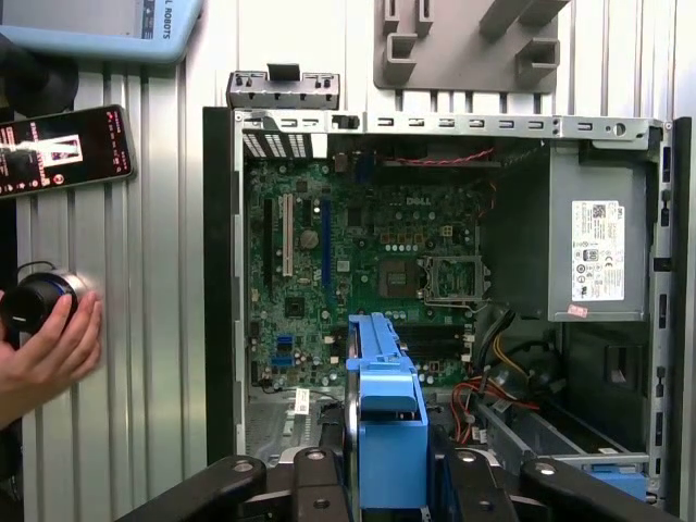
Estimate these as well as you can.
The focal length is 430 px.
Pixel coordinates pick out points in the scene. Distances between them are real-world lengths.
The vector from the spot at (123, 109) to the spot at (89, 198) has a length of 10.3 centimetres.
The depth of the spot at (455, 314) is 47.5 centimetres.
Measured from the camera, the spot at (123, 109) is 45.5 centimetres away.
